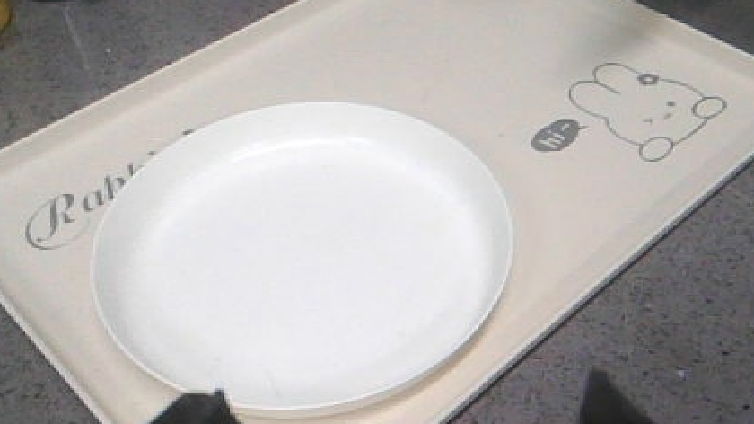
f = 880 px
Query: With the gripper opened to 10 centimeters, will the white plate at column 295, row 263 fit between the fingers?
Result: No
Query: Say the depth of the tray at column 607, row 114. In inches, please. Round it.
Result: Around 18 inches.
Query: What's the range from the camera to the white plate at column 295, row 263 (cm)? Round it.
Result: 40 centimeters, roughly.
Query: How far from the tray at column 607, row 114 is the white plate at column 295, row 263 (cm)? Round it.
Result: That's roughly 19 centimeters.
